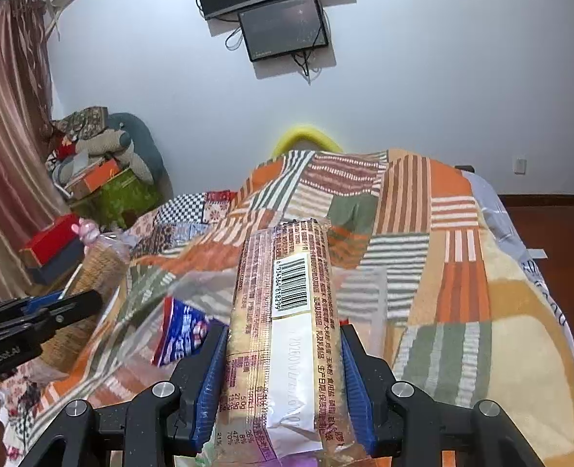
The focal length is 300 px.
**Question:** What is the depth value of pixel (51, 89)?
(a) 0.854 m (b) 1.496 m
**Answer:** (b)

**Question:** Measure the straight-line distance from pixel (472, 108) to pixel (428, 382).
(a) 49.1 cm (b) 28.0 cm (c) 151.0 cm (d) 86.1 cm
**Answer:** (c)

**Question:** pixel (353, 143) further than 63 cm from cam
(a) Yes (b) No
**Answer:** (a)

